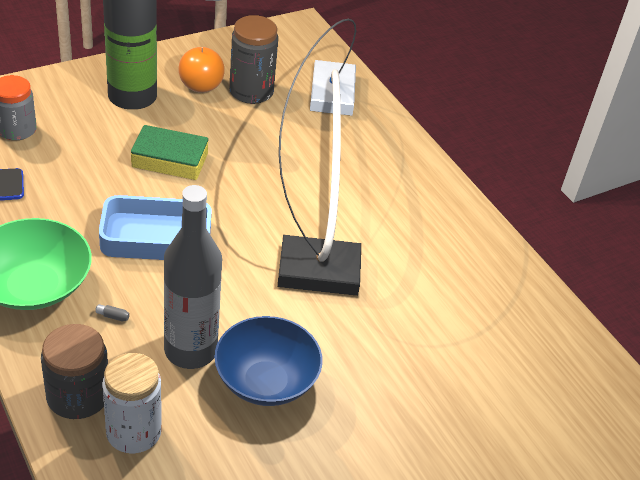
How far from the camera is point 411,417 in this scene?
1.446 metres

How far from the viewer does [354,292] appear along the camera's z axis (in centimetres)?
158.9

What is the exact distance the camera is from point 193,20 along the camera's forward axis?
125.61 inches

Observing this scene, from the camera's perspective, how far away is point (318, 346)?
4.763 feet

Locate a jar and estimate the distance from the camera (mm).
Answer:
(253, 59), 1827 mm

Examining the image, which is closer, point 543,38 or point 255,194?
point 255,194

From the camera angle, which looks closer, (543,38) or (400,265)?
(400,265)

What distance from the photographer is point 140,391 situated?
127.3 cm

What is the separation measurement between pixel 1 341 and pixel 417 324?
60.3 centimetres

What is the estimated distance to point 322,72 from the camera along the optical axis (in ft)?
6.387

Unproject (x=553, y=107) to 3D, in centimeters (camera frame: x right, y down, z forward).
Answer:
(68.6, -38.9, 306.5)

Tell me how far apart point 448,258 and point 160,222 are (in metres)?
0.464

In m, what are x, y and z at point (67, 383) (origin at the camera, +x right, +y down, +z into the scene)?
(-0.321, 0.182, 1.325)

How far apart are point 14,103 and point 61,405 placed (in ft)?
1.918

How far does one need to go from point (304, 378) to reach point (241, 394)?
0.110 metres

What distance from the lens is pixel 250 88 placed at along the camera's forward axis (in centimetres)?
187.1

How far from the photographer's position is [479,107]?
3.028 metres

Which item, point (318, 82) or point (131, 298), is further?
point (318, 82)
